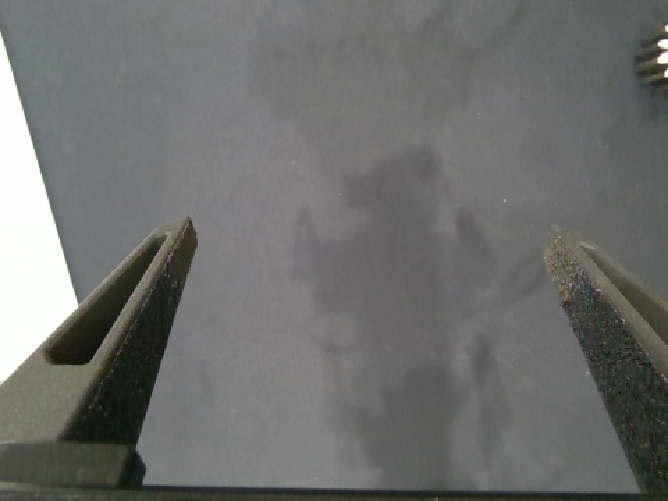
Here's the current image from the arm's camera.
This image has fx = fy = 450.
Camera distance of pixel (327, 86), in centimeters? 29.4
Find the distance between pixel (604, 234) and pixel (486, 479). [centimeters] 19.8
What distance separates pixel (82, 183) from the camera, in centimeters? 32.8
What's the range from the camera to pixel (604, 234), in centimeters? 29.2
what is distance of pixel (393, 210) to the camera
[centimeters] 30.6
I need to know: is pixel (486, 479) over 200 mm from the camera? Yep
